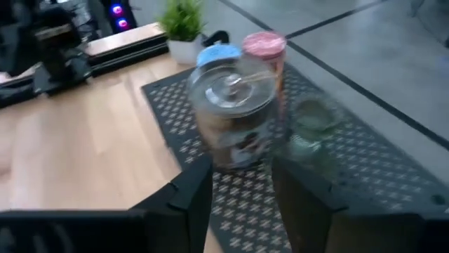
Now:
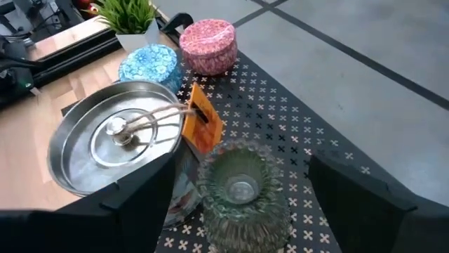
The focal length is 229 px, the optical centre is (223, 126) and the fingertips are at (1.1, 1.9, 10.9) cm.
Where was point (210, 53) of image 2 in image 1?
[268, 55]
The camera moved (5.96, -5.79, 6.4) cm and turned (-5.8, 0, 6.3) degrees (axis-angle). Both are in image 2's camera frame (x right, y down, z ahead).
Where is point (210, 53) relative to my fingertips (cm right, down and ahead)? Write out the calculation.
Same point in image 1: (268, 55)
Lens distortion: small
Corrected for the turn = (268, 55) rotated by (5.8, 0, -6.3) degrees = (260, 24)
Shift in x = 260 - 210 = 50 px
Pixels from centre = 260 - 223 = 37 px
Depth = (focal length * move right - pixels from centre * move ahead) / shift = (229 * 5.96 - 37 * 6.4) / 50 = (1364.84 - 236.8) / 50 = 1128.04 / 50 = 22.6 cm
Right of the camera = (x - centre x) * depth / focal length = (210 - 223) * 22.6 / 229 = -1.3 cm
Down from the camera = (y - centre y) * depth / focal length = (53 - 126) * 22.6 / 229 = -7.2 cm
Offset = (right, down, depth) - fingertips = (-1.3, -7.2, 22.6) - (1.1, 1.9, 10.9) = (-2.4, -9.1, 11.7) cm
Would closing now pinch that exact spot? no
